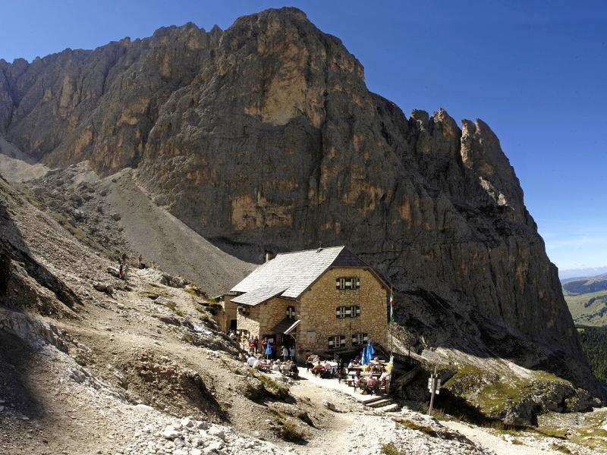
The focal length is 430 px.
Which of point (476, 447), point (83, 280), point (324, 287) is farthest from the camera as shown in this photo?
point (324, 287)

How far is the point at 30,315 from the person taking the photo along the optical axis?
1262 cm

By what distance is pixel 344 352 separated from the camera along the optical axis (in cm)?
3278

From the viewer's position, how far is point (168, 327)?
22.6 meters

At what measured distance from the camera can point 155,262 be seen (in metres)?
79.8

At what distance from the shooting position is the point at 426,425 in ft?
57.5

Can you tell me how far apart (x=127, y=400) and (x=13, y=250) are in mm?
14457

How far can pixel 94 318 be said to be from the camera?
18.6 metres

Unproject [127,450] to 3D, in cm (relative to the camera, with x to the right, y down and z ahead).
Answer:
(-345, 437, 838)

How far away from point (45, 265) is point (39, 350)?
13.6 m

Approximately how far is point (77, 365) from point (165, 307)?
1888 centimetres

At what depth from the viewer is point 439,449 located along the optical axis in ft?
46.8

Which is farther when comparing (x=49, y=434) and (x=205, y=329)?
(x=205, y=329)

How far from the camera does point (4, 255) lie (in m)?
14.0

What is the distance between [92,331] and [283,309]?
19.7m

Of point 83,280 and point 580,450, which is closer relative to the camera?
point 580,450

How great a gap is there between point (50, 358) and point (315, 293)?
23.2 meters

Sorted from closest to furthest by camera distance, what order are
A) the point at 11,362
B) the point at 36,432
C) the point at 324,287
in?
the point at 36,432 < the point at 11,362 < the point at 324,287

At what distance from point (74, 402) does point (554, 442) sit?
69.3ft

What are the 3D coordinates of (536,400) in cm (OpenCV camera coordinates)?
(1697, 1265, 3127)

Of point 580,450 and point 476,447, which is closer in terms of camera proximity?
point 476,447

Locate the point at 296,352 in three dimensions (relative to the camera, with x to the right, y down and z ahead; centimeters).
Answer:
(-53, 911, 3128)

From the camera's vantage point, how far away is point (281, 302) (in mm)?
33781
